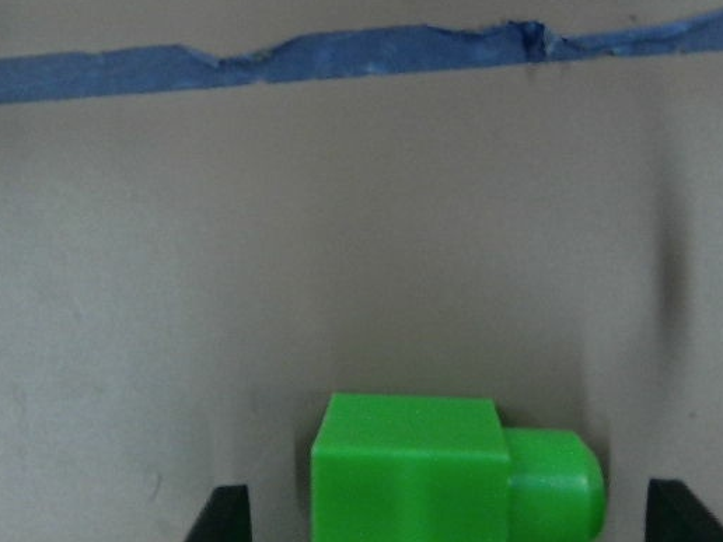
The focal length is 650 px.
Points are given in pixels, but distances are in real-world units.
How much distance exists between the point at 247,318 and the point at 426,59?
0.235ft

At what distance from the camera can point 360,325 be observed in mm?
152

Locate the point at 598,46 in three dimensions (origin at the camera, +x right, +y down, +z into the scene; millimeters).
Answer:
(51, -48, 138)

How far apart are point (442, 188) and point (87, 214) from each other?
0.268 feet

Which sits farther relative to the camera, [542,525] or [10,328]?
[10,328]

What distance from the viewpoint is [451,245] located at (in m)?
0.147

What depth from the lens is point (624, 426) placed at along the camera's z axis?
150mm

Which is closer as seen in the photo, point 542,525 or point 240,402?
point 542,525

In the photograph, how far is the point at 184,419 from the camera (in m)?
0.159

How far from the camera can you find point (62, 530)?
166 millimetres

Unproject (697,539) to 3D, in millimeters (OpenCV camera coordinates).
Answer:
(62, 50, 118)

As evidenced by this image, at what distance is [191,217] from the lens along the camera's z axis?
0.497ft

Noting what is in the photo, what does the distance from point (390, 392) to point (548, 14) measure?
92 millimetres

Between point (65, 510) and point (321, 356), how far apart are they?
0.249ft

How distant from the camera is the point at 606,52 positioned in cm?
13.8

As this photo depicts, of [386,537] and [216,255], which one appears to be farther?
[216,255]

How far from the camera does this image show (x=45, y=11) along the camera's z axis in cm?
14.7

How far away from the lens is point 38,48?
149 mm

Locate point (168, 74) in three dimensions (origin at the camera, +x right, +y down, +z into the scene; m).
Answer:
(-0.043, -0.044, 0.147)

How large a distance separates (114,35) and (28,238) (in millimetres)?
51
